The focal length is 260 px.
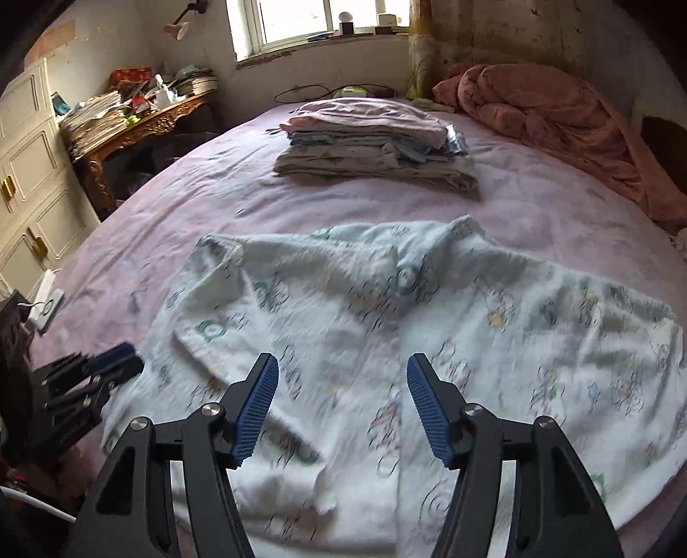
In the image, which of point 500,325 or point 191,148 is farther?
point 191,148

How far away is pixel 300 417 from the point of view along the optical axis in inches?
6.58

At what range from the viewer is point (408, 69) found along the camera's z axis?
0.854m

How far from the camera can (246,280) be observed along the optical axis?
0.820 ft

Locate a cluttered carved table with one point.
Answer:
(142,125)

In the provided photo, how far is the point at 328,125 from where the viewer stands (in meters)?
0.398

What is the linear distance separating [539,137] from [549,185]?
1.065 ft

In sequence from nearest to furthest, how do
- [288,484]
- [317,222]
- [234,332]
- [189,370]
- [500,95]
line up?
[288,484], [189,370], [234,332], [317,222], [500,95]

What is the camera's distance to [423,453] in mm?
139

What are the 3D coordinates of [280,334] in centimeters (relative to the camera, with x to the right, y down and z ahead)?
(-5.2, 3.7, 21.3)

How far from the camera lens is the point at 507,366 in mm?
172

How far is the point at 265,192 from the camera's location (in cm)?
40.9

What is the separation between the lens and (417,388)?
10.4 cm

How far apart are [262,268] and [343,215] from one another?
136 mm

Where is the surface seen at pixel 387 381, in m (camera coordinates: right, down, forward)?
(0.032, 0.066, 0.179)

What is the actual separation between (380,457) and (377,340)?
0.291ft

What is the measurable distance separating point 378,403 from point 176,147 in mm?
1503

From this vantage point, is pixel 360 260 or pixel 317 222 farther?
pixel 317 222
